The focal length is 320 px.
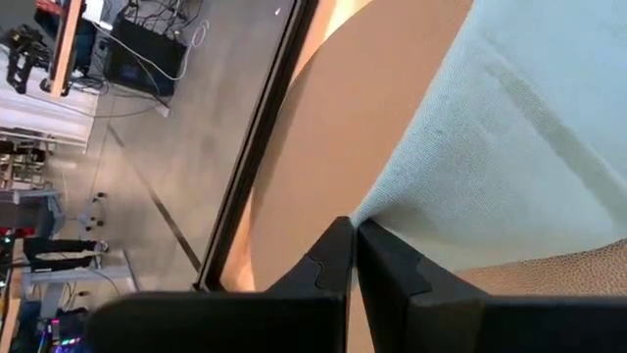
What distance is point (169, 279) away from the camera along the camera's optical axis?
7.500 ft

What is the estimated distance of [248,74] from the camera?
6.570ft

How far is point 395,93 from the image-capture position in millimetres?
257

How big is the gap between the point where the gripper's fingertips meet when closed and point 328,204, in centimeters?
18.2

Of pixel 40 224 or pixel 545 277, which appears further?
pixel 40 224

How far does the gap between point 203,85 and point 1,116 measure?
2648mm

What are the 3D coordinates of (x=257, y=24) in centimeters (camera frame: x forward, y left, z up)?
(202.5, 38.0, 100.0)

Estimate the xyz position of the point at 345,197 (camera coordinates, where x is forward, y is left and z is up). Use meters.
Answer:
(0.279, -0.025, -0.016)

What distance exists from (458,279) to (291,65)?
1.078 ft

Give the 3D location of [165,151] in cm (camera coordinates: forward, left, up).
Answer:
(269.2, 129.0, 24.1)

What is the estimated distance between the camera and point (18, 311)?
210.7 cm

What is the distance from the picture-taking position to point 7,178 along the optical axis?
11.764ft

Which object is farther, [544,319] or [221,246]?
[221,246]

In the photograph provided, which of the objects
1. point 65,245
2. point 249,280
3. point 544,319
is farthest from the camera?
point 65,245

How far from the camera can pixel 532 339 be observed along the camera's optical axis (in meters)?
0.035

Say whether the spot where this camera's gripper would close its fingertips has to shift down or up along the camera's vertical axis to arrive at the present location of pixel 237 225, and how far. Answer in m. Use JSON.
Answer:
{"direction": "down", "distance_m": 0.036}

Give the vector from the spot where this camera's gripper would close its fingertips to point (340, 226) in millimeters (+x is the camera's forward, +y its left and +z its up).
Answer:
(-15, 3, 5)

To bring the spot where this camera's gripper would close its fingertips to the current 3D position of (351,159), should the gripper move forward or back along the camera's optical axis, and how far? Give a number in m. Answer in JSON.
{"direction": "forward", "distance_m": 0.170}

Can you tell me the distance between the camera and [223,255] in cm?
39.2

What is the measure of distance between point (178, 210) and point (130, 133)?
1.551 metres

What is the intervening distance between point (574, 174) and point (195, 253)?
222.0cm

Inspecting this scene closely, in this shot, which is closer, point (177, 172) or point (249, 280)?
point (249, 280)

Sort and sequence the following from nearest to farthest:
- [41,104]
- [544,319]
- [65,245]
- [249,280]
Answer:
[544,319] < [249,280] < [65,245] < [41,104]

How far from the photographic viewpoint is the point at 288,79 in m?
0.356

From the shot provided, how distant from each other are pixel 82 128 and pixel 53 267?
189.3cm

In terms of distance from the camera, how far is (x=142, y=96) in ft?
10.328

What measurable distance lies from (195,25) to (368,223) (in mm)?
3090
